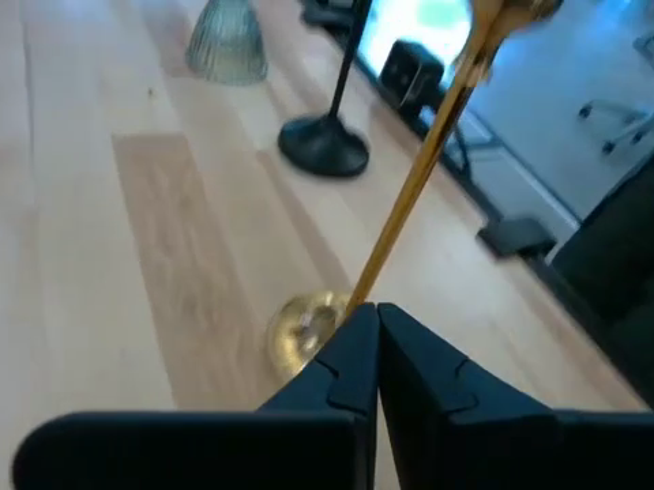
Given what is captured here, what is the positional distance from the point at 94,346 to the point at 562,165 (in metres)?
2.44

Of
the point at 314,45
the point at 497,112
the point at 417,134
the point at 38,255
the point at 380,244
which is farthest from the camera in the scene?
the point at 497,112

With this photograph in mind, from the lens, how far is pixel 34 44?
35.2 centimetres

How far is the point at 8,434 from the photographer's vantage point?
0.559ft

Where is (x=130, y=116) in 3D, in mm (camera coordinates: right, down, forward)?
(-140, -92, 318)

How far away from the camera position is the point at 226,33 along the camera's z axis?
1.204 ft

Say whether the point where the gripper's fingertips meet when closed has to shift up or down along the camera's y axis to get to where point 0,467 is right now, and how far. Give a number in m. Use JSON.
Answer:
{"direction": "down", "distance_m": 0.062}

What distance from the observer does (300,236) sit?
0.909ft

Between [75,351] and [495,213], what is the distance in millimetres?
283

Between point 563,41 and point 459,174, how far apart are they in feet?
13.16

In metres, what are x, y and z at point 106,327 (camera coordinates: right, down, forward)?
(-0.103, 0.039, 0.208)

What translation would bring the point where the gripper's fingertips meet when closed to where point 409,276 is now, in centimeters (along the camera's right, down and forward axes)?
(3.8, 0.0, 16.5)

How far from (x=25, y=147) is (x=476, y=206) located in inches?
12.17

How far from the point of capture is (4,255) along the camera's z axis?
22.2cm

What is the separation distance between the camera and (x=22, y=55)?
0.34 m

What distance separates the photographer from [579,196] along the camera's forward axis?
2.05 metres

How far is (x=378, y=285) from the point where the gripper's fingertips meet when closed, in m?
0.16

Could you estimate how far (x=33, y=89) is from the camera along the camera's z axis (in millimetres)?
314

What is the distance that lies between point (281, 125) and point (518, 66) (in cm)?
318.5

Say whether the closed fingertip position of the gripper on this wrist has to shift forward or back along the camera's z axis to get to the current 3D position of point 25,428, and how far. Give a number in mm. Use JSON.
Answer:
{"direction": "forward", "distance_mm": 64}

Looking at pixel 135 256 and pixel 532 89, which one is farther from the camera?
pixel 532 89

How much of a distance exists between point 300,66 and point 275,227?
22.3 centimetres

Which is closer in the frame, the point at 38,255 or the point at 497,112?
the point at 38,255

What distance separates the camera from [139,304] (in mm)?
221

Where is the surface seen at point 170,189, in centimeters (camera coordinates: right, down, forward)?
(-9.7, -3.4, 27.8)

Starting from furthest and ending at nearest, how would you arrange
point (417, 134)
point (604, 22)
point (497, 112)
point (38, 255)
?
point (604, 22) → point (497, 112) → point (417, 134) → point (38, 255)

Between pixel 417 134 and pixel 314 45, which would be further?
pixel 314 45
